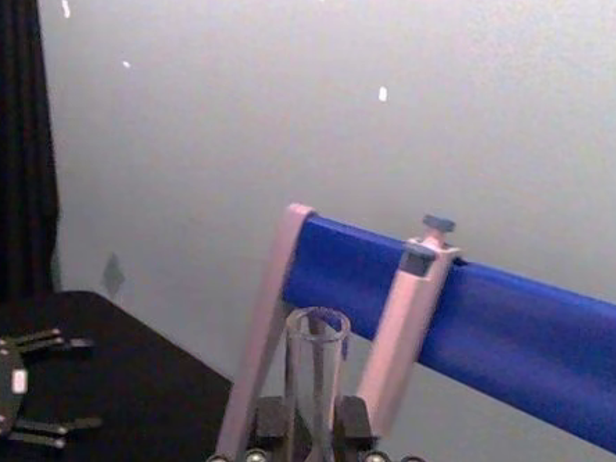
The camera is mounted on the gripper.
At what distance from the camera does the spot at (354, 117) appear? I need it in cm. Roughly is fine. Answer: Approx. 50 centimetres.
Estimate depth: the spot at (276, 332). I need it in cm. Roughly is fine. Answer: Approx. 42 centimetres.
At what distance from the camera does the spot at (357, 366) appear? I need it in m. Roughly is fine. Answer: Approx. 0.54 metres.
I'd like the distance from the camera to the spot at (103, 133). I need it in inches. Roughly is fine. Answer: Approx. 32 inches.
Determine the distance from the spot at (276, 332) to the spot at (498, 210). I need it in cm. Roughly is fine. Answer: Approx. 19 centimetres.
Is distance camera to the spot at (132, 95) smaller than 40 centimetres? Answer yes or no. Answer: No.
